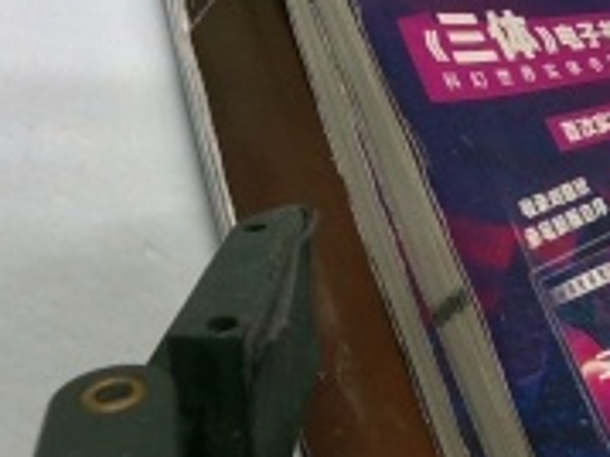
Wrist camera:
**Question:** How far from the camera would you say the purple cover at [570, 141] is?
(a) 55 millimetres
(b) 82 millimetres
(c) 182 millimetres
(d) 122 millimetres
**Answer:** c

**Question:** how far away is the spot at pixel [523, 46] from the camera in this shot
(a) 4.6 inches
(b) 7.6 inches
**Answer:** b

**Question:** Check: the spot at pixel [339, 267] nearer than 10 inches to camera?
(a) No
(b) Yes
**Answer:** b

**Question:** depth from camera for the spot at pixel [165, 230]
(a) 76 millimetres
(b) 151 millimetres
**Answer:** b

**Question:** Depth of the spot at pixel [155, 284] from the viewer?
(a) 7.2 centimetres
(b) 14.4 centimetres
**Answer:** b

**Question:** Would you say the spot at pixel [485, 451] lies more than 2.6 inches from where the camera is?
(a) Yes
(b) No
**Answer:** a

